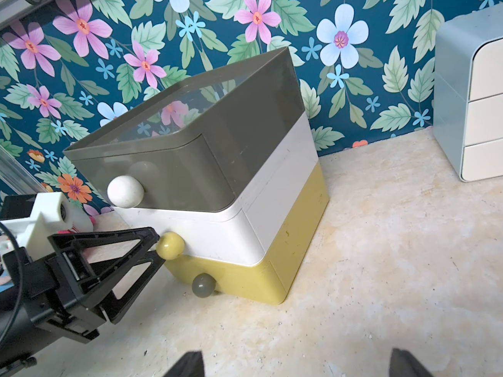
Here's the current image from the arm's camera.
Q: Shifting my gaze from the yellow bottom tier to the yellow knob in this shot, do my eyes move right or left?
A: Left.
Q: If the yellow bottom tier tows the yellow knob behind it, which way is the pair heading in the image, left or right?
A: Right.
